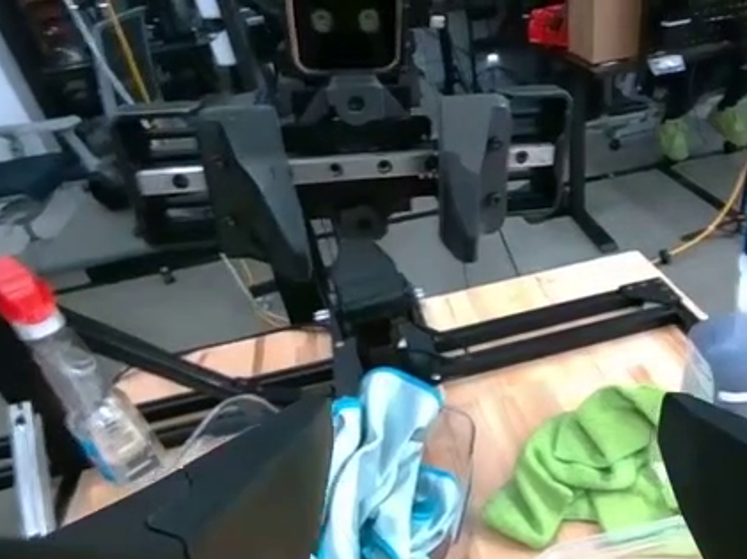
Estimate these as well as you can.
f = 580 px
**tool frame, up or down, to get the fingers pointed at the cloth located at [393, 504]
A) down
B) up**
A)

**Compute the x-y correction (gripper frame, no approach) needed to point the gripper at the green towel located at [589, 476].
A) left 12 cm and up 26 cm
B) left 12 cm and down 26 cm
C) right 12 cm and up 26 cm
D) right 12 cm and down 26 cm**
D)

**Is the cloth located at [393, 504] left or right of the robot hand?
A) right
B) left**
B)

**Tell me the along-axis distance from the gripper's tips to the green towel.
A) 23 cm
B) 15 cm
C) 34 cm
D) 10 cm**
C)

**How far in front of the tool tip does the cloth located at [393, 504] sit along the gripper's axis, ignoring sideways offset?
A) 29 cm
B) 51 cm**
A)

